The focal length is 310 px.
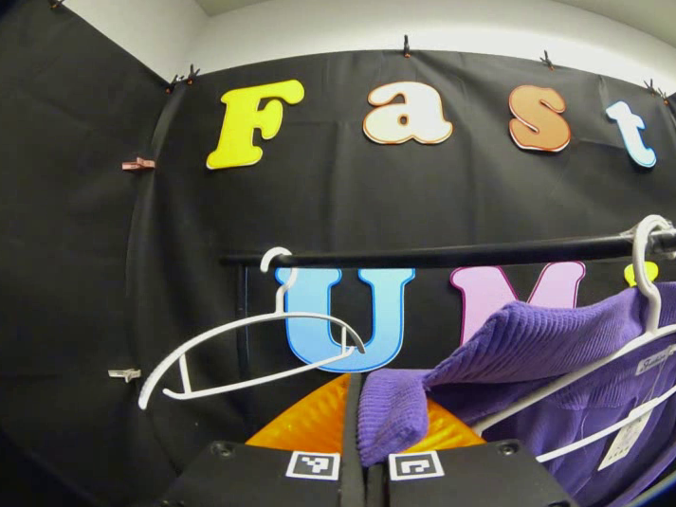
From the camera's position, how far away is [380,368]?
67.3 centimetres

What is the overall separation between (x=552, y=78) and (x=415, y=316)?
0.967 m

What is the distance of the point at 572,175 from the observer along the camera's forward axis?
2.008ft

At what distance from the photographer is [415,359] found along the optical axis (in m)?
0.660

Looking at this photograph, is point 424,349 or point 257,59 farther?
point 257,59

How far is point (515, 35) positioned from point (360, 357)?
1382 mm

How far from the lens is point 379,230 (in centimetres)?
70.7

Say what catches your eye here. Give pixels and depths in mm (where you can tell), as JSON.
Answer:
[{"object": "empty hanger", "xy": [252, 341]}, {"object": "rail", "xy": [518, 249], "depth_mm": 180}]

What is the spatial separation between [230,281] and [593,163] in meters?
1.082

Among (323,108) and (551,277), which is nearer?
(551,277)

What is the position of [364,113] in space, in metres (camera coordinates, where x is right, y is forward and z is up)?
(0.065, 0.740, 0.431)

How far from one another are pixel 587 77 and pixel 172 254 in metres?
1.547

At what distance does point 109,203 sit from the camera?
28.22 inches

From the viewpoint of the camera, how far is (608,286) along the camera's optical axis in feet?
1.846

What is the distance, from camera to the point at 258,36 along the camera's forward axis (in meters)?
0.963

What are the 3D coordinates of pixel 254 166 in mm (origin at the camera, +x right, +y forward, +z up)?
(-234, 781, 267)

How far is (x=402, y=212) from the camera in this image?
70.0 cm
